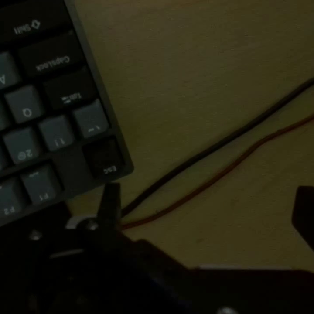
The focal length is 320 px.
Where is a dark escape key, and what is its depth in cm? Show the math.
Position in the image: (104, 157)
Edge pixels: (98, 141), (110, 175)
Apparent size = √((110 − 98)² + (175 − 141)²) = 36 px
Actual size ≈ 2.2 cm
Distance = focal length × actual size ÷ apparent size = 320 × 2.2 ÷ 36 = 19.6 cm
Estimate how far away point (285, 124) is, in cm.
24.3
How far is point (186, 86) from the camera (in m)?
0.214
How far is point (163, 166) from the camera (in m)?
0.226
